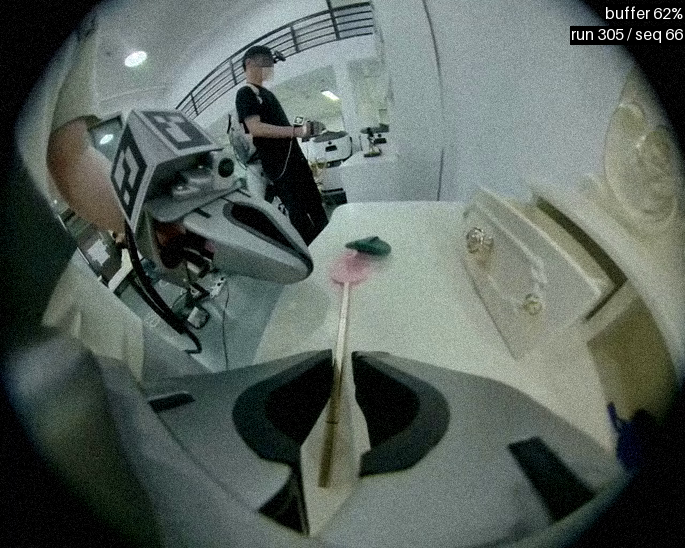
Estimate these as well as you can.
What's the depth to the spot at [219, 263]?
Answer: 101 millimetres
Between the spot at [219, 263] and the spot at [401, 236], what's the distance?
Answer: 214 millimetres
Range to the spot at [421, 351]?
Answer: 106 millimetres
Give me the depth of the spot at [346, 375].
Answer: 112 millimetres
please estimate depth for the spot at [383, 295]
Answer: 151 millimetres
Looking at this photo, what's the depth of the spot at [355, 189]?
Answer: 968 millimetres
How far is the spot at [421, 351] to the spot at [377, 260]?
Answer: 111 millimetres
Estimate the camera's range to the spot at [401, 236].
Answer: 219 millimetres
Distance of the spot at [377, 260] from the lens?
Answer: 189 millimetres
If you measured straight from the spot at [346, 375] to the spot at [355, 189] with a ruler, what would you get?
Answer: 1050 millimetres
